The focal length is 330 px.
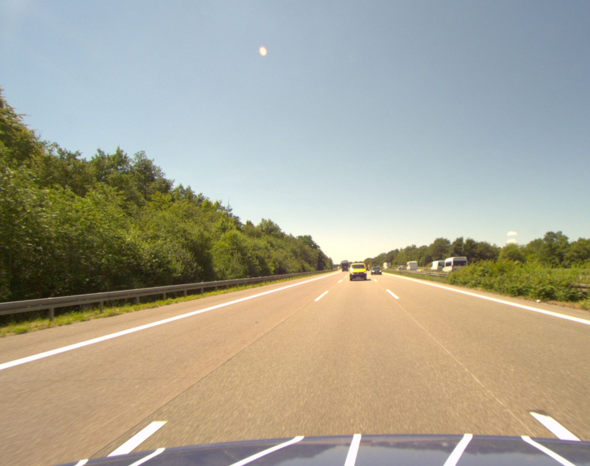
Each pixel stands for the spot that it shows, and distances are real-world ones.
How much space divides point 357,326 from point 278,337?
2175 mm

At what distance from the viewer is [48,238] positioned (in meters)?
18.4

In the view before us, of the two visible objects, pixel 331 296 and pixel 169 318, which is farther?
pixel 331 296

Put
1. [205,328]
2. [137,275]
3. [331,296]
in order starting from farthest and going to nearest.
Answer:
[137,275] > [331,296] > [205,328]

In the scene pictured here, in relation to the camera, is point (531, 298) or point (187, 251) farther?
point (187, 251)

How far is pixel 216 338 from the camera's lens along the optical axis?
8137 mm

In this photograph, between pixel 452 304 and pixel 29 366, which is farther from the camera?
pixel 452 304

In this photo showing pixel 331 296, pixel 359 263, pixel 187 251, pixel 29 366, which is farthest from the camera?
pixel 359 263

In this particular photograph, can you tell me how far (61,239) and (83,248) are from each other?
64.9 inches

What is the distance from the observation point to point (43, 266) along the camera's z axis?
19.7 m

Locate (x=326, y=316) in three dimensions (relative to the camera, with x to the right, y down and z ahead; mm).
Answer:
(1124, 2770, 10629)

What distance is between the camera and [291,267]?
221ft

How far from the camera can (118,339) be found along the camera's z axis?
30.2ft

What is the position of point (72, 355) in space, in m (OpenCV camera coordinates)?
(-4.62, 2.67, 7.80)

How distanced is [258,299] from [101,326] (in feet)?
25.8

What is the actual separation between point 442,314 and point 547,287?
18.9 ft

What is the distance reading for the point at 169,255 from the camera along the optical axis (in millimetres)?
28403

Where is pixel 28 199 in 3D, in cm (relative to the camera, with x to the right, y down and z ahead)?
(-1223, -140, 1864)

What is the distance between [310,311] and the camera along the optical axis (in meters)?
12.0

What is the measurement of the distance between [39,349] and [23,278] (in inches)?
510

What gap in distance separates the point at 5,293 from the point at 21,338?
801 centimetres

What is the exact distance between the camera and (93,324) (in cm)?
1165

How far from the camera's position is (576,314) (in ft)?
28.0
